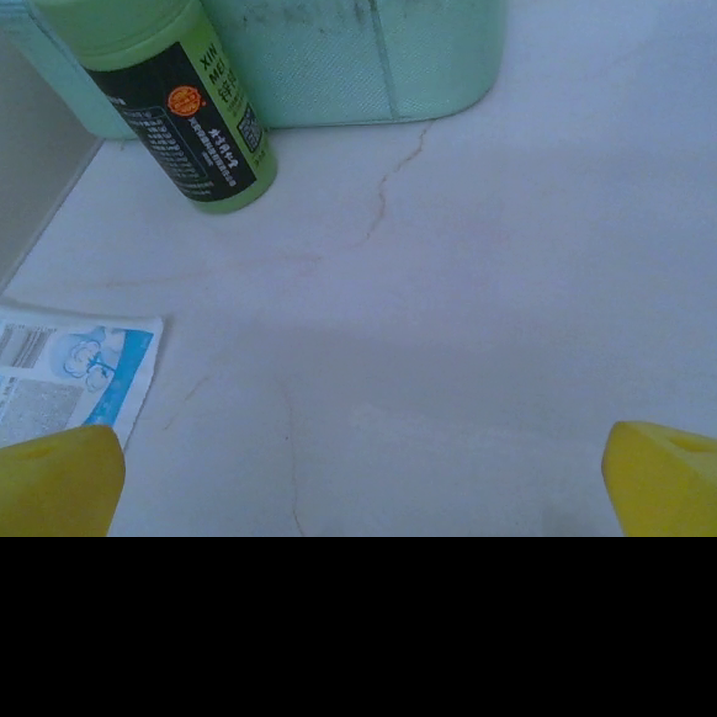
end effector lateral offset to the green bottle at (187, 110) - 0.07 m to the left.
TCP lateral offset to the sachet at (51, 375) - 0.13 m to the left.
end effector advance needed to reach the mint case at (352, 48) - 0.16 m.
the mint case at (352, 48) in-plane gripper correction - 0.00 m to the left / 0.07 m up.
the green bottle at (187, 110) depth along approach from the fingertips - 0.12 m.
